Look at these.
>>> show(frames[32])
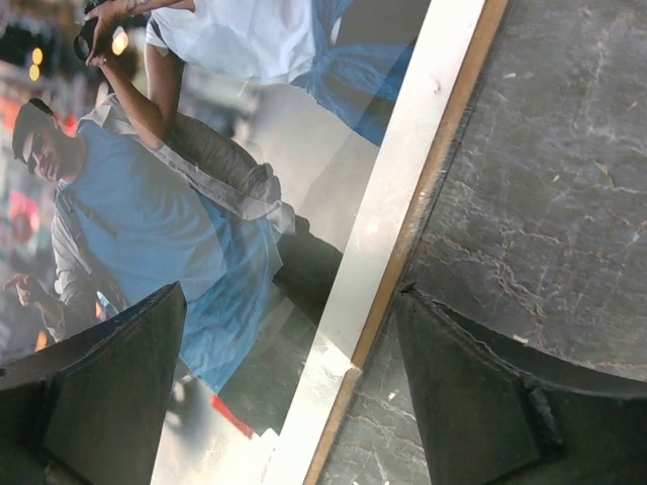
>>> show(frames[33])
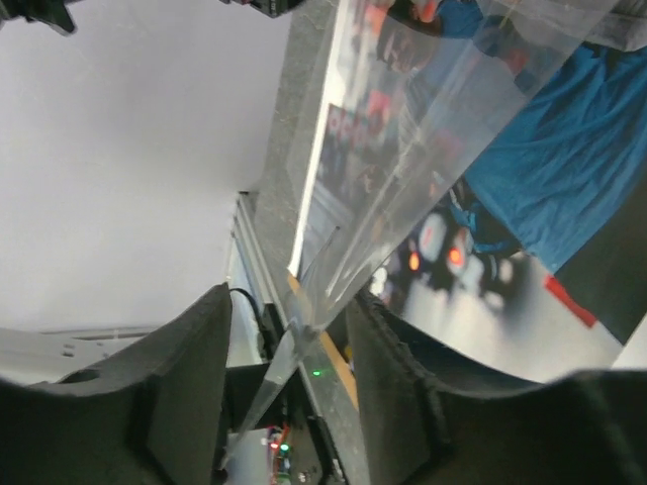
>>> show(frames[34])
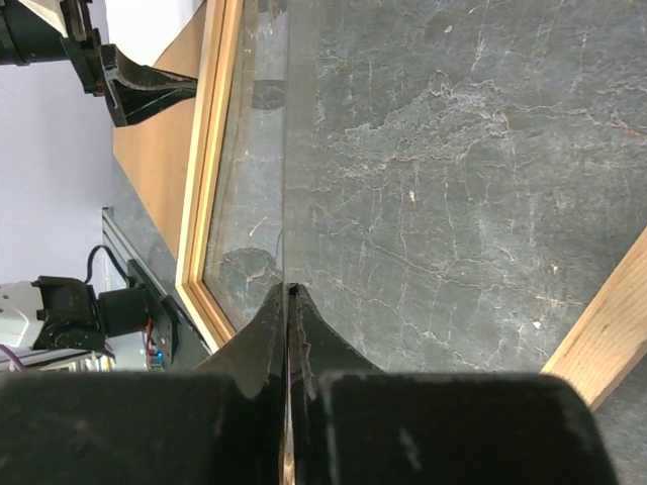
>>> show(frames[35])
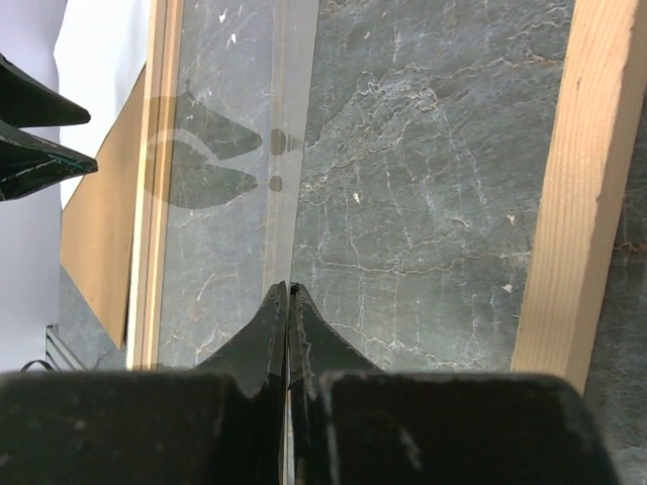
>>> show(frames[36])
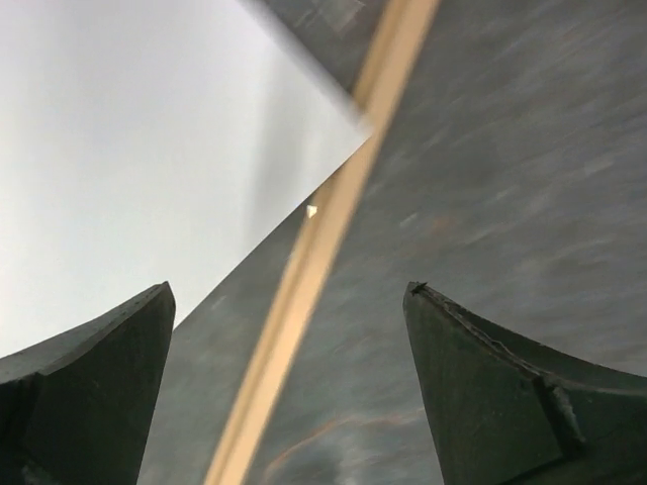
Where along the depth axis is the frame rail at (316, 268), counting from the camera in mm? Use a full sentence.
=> The frame rail at (316, 268) lies at roughly 282 millimeters from the camera.
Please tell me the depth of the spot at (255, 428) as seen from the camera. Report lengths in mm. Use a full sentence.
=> The spot at (255, 428) lies at roughly 298 millimeters from the camera.
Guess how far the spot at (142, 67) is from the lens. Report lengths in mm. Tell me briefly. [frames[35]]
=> The spot at (142, 67) is at a depth of 400 millimeters.
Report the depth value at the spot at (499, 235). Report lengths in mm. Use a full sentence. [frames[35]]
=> By my estimate, the spot at (499, 235) is 159 millimeters from the camera.
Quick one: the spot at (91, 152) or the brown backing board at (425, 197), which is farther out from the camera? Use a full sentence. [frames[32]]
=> Measured from the camera, the farther of the brown backing board at (425, 197) and the spot at (91, 152) is the spot at (91, 152).
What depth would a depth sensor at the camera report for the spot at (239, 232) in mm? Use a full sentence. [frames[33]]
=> In camera coordinates, the spot at (239, 232) has a depth of 641 millimeters.
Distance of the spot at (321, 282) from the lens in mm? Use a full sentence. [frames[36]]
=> The camera is separated from the spot at (321, 282) by 286 millimeters.
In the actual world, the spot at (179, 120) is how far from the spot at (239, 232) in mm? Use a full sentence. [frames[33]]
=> The spot at (239, 232) lies at a distance from the spot at (179, 120) of about 179 millimeters.
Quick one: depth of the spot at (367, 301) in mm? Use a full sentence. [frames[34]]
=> Relative to the camera, the spot at (367, 301) sits at a depth of 252 millimeters.
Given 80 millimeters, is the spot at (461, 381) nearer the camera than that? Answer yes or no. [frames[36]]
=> No
